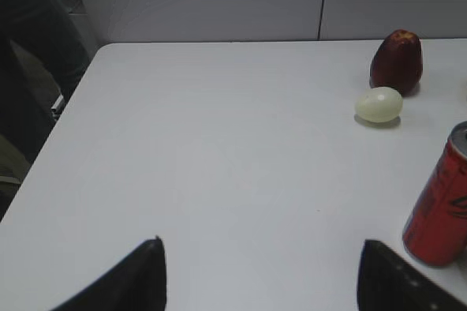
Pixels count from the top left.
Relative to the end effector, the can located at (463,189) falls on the right.
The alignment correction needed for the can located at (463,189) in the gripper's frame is 16.2 cm right and 5.2 cm down.
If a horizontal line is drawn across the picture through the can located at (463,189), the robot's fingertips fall below it.
